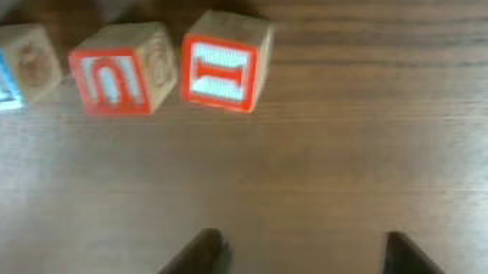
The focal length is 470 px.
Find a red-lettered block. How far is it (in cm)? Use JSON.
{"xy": [228, 39], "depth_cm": 18.2}
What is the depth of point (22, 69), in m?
0.200
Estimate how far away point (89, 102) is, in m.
0.196
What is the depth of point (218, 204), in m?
0.255
